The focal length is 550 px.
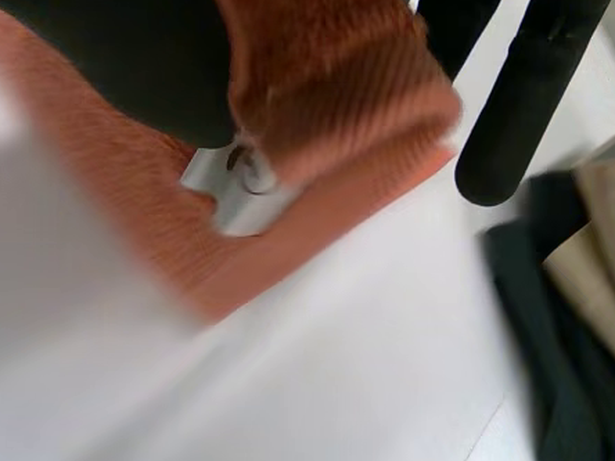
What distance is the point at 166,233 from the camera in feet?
0.723

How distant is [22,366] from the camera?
0.629 feet

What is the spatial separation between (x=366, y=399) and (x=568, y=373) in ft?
0.428

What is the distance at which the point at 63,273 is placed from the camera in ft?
0.672

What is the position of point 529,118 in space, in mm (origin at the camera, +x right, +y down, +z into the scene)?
(50, -25, 120)

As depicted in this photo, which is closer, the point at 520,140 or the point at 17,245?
the point at 520,140

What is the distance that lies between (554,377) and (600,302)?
5.3 cm

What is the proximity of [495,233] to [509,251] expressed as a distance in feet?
0.045

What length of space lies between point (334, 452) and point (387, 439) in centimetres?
3.3

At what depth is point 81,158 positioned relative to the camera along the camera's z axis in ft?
0.703

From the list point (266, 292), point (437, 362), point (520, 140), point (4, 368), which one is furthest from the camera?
point (437, 362)

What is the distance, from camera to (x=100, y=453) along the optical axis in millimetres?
199

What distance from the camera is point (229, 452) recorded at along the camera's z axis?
0.742 ft

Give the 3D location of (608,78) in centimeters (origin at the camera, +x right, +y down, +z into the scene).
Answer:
(32.7, -16.5, 56.9)

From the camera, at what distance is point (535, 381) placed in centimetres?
35.2

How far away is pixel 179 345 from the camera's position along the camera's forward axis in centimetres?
22.4

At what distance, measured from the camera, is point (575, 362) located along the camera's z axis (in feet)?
1.059

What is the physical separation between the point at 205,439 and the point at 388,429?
0.321 ft

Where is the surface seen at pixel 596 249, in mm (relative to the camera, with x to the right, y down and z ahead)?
(159, 11, 297)

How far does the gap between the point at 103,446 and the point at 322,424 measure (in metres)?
0.096

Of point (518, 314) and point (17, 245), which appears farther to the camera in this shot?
point (518, 314)

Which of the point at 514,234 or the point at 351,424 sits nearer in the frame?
the point at 351,424

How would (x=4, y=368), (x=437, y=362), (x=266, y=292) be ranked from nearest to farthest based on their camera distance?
1. (x=4, y=368)
2. (x=266, y=292)
3. (x=437, y=362)
